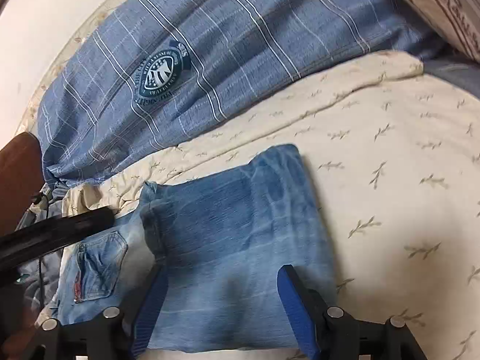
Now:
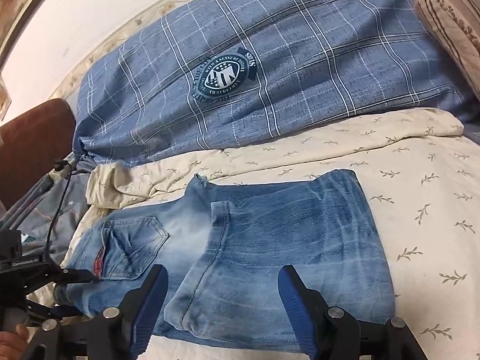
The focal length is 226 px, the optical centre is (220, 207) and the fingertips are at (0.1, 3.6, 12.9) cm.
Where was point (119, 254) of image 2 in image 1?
[92, 275]
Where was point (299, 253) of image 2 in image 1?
[230, 240]
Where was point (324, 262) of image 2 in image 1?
[254, 245]
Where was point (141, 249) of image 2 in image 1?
[110, 266]
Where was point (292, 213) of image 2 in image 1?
[221, 197]
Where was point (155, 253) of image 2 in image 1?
[119, 268]
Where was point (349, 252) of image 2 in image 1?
[279, 229]
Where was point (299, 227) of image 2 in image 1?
[230, 212]
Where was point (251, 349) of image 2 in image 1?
[205, 349]
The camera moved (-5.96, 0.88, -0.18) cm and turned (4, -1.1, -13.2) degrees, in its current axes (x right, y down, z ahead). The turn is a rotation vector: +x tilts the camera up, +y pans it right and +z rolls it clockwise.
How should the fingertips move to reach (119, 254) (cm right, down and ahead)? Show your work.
Same point in image 1: (92, 275)
Lens distortion: too large to triangulate
Depth by eye ≈ 26.7 cm
Right of the camera ≈ -13.1 cm
Down from the camera ≈ 6.0 cm
Offset = (right, down, depth) - fingertips = (-13.1, 6.0, 26.7) - (0.1, 3.6, 12.9) = (-13.2, 2.4, 13.8) cm
Would closing now pinch that exact spot? no
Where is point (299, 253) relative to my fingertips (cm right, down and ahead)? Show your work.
Same point in image 1: (230, 240)
Lens distortion: small
Without the rotation = (230, 240) rotated by (-4, 1.1, 13.2) degrees = (225, 258)
Parallax in x = 225 - 299 = -74 px
Pixels from centre = 225 - 220 = 5 px
Depth = (focal length * move right - pixels from centre * move ahead) / parallax = (226 * (-5.96) - 5 * (-0.18)) / (-74) = (-1346.96 - (-0.9)) / (-74) = -1346.06 / (-74) = 18.2 cm
Right of the camera ≈ 6.7 cm
Down from the camera ≈ 3.9 cm
Offset = (right, down, depth) - fingertips = (6.7, 3.9, 18.2) - (0.1, 3.6, 12.9) = (6.6, 0.3, 5.3) cm
Would closing now pinch that exact spot? no
